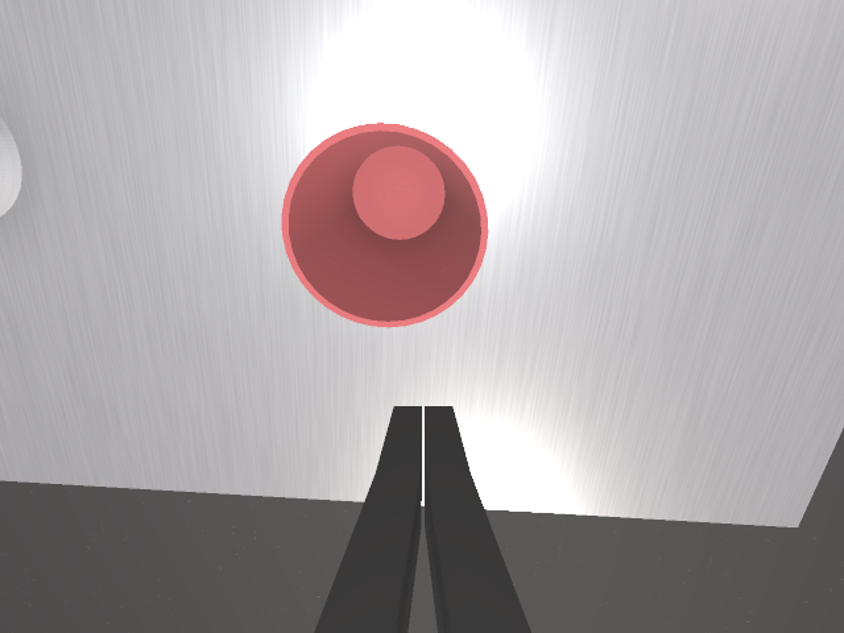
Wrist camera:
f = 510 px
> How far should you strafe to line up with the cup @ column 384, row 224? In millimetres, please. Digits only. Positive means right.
-24
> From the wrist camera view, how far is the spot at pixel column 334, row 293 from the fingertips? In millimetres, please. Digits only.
133
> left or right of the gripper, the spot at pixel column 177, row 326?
left
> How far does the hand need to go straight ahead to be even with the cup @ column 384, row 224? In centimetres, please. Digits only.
21.3
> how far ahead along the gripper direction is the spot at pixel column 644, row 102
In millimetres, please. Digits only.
211
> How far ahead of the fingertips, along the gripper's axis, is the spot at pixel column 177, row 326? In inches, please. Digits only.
8.8
